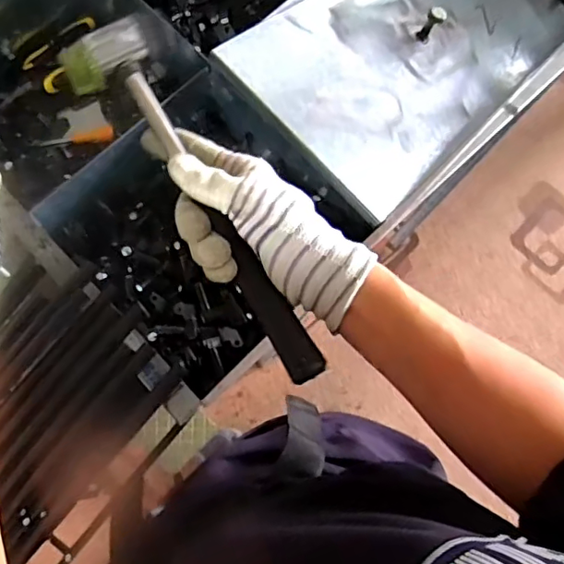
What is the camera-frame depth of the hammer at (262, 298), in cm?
36.2
